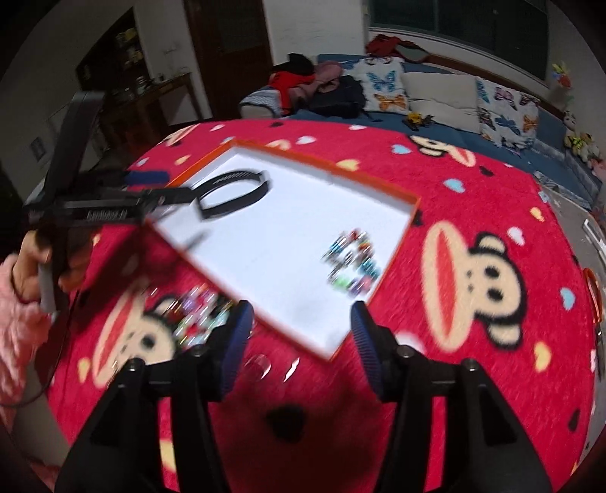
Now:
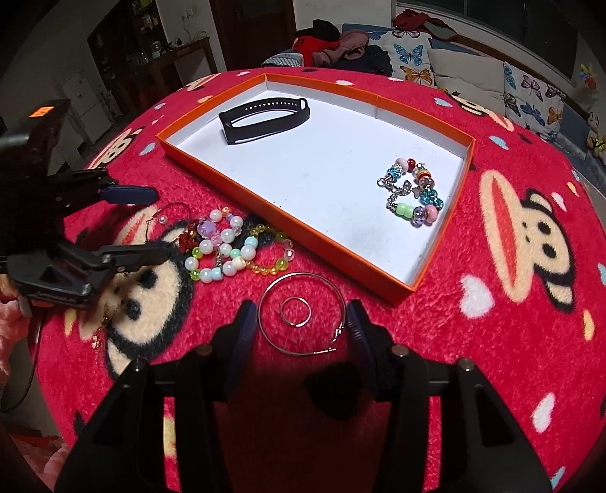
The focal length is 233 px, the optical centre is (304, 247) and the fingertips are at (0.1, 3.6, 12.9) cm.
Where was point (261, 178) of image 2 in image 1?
[228, 258]
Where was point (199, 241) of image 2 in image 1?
[184, 315]
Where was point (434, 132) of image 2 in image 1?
[382, 194]
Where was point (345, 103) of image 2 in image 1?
[303, 170]
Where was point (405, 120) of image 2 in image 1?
[356, 185]
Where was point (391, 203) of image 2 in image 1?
[330, 279]
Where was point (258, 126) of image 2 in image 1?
[224, 206]
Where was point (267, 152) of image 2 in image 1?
[233, 230]
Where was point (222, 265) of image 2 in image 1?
[203, 333]
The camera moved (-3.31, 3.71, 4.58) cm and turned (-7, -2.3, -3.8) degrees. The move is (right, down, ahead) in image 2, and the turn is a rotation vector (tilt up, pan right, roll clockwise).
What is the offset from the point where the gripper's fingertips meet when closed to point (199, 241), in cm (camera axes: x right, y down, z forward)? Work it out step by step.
Match in image 1: (184, 315)
Lens distortion: too large to triangulate
Depth by eye ≈ 15.4 cm
Right of the camera ≈ -7.5 cm
Down from the camera ≈ -0.4 cm
Offset = (right, down, depth) - fingertips = (-7.5, -0.4, 15.4) - (0.1, 3.6, 12.9) = (-7.6, -4.0, 2.5) cm
Between the fingers? no
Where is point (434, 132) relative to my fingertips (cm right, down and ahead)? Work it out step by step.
Match in image 1: (382, 194)
Lens distortion: too large to triangulate
Depth by eye ≈ 19.7 cm
Right of the camera ≈ 13.8 cm
Down from the camera ≈ -12.2 cm
Offset = (right, down, depth) - fingertips = (13.8, -12.2, 19.7) - (0.1, 3.6, 12.9) = (13.7, -15.8, 6.8) cm
Between the fingers? no
